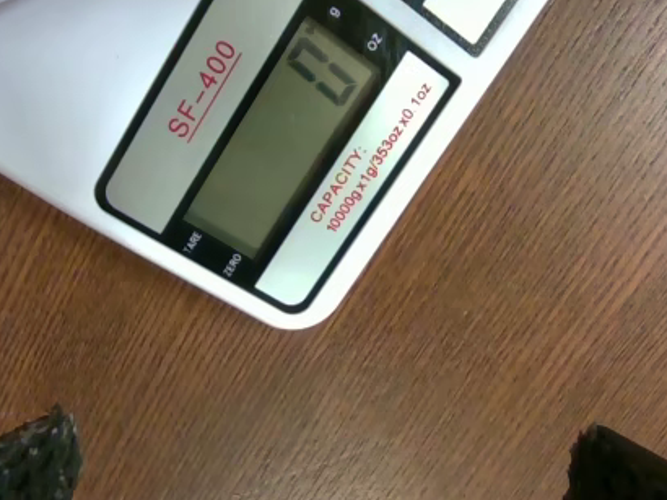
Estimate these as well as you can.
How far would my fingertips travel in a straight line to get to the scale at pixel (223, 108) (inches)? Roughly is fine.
3 inches
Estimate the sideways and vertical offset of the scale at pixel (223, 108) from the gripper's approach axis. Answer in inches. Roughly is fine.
left 1 inch; up 2 inches
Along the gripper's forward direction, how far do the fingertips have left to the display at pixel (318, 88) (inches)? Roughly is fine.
2 inches
